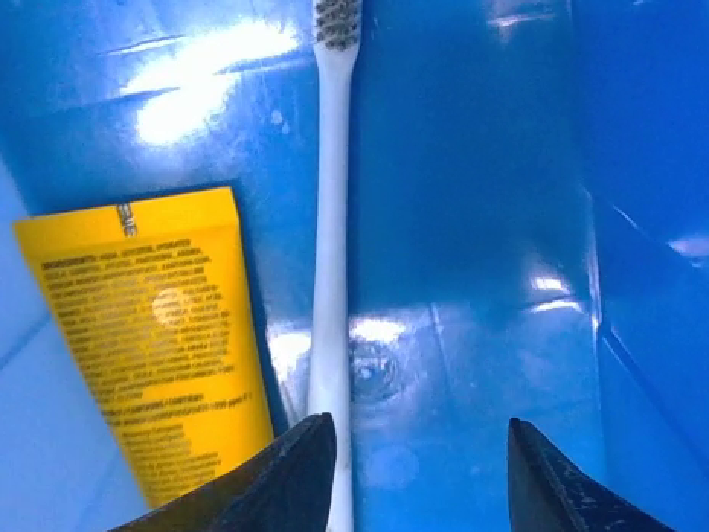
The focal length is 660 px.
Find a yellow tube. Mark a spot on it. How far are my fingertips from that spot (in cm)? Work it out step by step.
Where the fingertips would meet: at (419, 432), depth ~ 14.9 cm
Yellow tube: at (136, 266), depth ~ 14.3 cm
Forward = object depth - fingertip depth = 14.3 - 14.9 = -0.6 cm
Right of the fingertips ~ -6.2 cm
Down from the fingertips ~ -3.7 cm
Total distance = sqrt(forward**2 + right**2 + down**2) = sqrt((-0.6)**2 + (-6.2)**2 + (-3.7)**2) = 7.2 cm
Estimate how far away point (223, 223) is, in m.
0.14
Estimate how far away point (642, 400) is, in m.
0.16
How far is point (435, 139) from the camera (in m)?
0.15
